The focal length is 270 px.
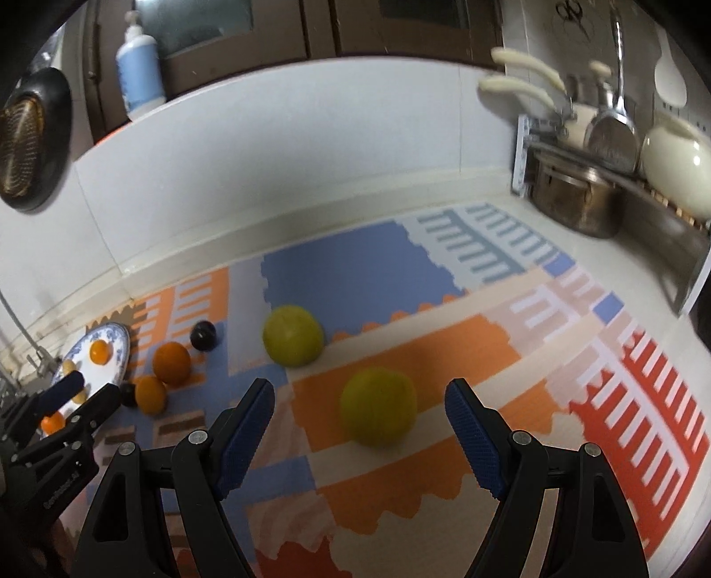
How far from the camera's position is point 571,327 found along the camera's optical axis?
209 millimetres

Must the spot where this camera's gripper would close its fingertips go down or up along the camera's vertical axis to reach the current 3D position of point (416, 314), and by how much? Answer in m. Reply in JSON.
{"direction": "up", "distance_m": 0.029}

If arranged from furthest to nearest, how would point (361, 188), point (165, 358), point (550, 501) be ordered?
1. point (361, 188)
2. point (165, 358)
3. point (550, 501)

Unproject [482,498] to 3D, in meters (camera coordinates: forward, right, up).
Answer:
(0.125, 0.075, -0.118)

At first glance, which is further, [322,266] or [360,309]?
[322,266]

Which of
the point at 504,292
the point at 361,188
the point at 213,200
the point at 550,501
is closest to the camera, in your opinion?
the point at 550,501

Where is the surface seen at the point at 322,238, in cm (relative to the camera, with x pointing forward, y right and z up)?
(36.0, -5.1, 9.1)

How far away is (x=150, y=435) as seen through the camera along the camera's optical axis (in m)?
0.167

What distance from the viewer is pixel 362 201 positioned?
378mm

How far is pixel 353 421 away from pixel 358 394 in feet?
0.053

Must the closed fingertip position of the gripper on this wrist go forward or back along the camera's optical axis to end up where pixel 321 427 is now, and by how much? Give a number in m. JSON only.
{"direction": "forward", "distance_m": 0.047}

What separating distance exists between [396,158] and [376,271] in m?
0.198

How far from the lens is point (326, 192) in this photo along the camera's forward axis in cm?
36.2

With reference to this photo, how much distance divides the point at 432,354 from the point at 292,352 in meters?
0.109

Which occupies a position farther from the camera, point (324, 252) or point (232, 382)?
point (324, 252)

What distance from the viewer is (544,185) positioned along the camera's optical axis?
357 millimetres

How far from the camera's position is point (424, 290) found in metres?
0.270

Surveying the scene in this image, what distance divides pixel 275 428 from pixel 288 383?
40mm

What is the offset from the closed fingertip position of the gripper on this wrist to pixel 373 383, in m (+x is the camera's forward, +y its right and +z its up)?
(0.019, 0.006, -0.007)

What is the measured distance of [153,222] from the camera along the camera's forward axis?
0.953 feet

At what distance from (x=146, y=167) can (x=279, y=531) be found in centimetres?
40.9

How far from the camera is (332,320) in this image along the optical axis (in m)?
0.252

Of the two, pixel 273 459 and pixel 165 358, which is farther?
pixel 165 358

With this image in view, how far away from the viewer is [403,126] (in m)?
0.335

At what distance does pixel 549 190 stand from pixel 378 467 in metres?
0.467

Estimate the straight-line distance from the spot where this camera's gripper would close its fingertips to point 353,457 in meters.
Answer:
0.068

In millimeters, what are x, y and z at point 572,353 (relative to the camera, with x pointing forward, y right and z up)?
(189, 190, -43)
